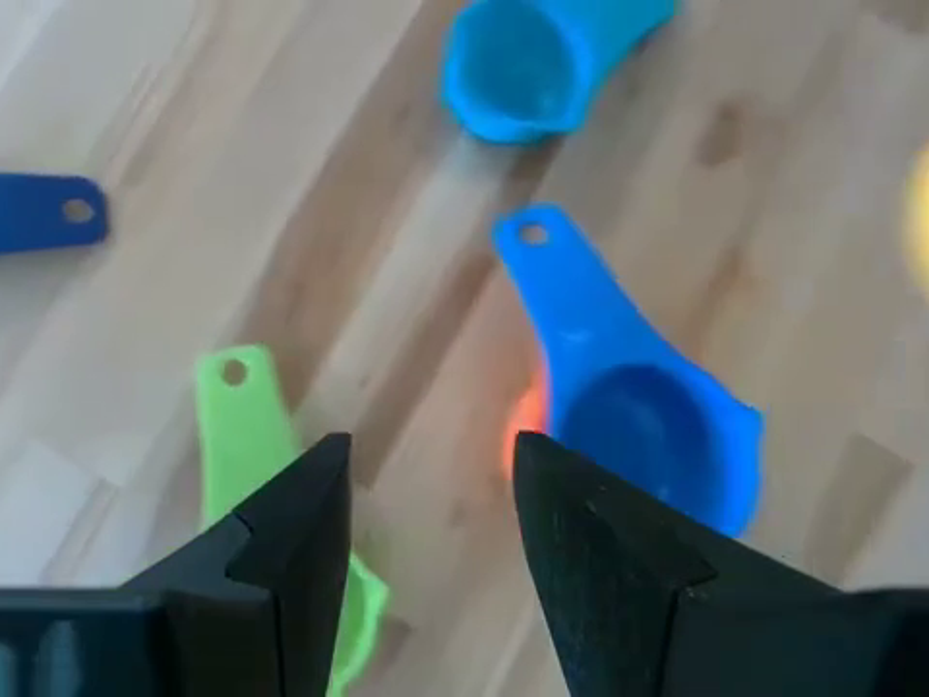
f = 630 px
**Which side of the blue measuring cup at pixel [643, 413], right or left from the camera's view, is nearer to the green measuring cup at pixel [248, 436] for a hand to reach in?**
Left

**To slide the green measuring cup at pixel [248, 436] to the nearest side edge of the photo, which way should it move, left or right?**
Left

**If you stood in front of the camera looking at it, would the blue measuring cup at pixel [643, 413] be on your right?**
No

